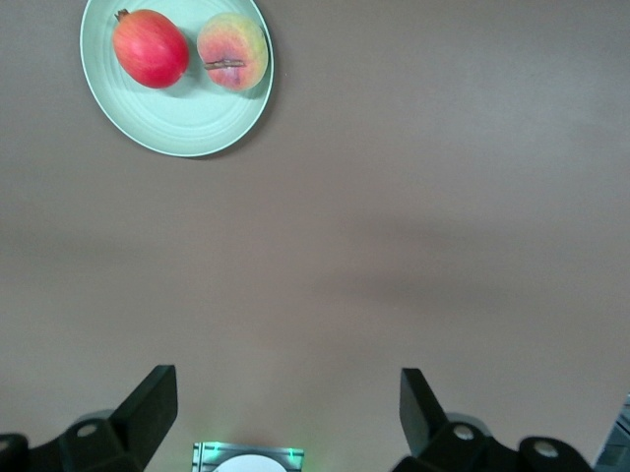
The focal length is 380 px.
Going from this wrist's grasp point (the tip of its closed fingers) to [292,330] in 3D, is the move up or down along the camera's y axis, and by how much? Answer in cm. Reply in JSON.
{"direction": "down", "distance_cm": 8.4}

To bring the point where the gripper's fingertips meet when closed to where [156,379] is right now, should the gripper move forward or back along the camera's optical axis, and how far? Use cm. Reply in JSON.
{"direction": "back", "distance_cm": 2.9}

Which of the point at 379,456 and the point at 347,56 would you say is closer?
the point at 347,56

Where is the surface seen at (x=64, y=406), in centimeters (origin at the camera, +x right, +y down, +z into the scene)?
(-40.7, 27.2, 60.7)

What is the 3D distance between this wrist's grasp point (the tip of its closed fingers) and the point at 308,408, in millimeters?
519

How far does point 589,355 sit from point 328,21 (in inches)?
25.66

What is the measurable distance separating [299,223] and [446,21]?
315mm

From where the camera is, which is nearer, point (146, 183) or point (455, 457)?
point (455, 457)

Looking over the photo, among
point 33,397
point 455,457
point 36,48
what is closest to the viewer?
point 455,457

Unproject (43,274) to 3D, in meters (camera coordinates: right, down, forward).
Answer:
(-0.393, 0.054, 0.541)

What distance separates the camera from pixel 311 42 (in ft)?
1.53

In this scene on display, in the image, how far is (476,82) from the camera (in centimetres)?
48.4

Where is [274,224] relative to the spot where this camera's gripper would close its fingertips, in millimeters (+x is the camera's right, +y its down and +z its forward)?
(-50, -78, 370)

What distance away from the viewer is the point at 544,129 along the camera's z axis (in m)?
0.51

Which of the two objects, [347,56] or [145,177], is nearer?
[347,56]

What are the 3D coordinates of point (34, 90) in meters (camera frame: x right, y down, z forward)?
(-0.354, -0.184, 0.473)

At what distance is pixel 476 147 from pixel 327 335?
1.141 feet

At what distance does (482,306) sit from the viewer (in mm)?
585

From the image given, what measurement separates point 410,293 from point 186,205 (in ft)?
1.15

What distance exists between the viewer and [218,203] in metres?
0.52

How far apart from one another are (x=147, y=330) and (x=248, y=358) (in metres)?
0.16

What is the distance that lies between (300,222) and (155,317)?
26.3 centimetres

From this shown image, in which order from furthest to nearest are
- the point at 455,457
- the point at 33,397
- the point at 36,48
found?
1. the point at 33,397
2. the point at 36,48
3. the point at 455,457

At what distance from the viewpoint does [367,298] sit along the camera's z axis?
1.883ft

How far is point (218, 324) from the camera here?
57.7 cm

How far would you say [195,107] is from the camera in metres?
0.48

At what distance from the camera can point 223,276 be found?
1.821 feet
